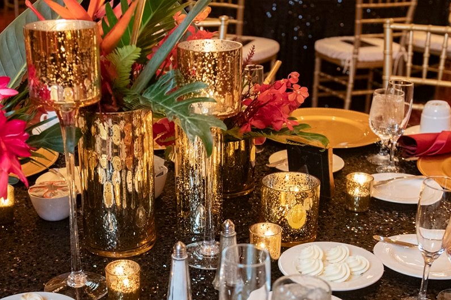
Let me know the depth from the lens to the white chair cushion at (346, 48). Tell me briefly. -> Around 410cm.
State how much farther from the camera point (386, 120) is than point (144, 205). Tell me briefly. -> by 41cm
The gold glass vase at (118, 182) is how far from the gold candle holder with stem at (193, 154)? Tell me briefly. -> Best guess: 15cm.
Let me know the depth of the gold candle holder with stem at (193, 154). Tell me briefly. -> Somewhere near 158cm.
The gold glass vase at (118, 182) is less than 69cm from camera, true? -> no
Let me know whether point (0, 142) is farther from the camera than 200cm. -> no
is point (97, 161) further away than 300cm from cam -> no
